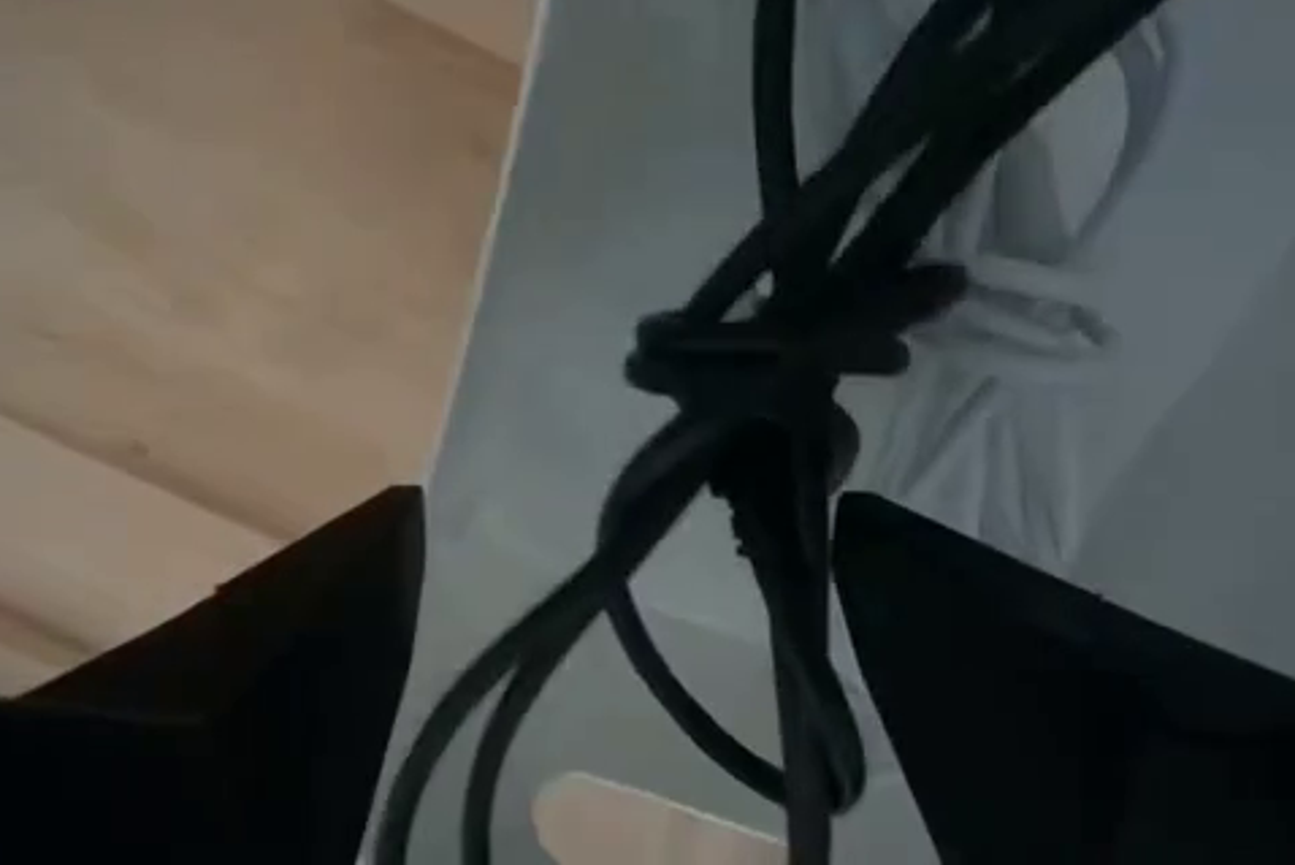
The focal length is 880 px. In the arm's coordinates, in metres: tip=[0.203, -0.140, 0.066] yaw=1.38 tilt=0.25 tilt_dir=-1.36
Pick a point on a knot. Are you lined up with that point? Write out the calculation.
Knot: pixel (757, 372)
Going straight down, the gripper lands at: (706, 319)
Error right in the picture ≈ 0.011 m
Error up in the picture ≈ 0.014 m (as if seen from straight overhead; perspective puts the point's pixel below the landing spot)
Picture right, in the arm's axes = (cos(yaw), sin(yaw)) = (cos(1.38), sin(1.38)) = (0.190, 0.982)
Picture up, in the arm's axes = (-sin(yaw), cos(yaw)) = (-0.982, 0.190)
Move = error right × picture right + error up × picture up = 0.011 × (0.190, 0.982) + 0.014 × (-0.982, 0.190) = (-0.012, 0.013) m
Goal = tip + move = (0.203, -0.140) + (-0.012, 0.013) = (0.191, -0.127) m
Length of the move = √((-0.012)² + 0.013²) = 0.018 m
Lined up (within 0.02 m)? 0.018 < 0.02, so yes
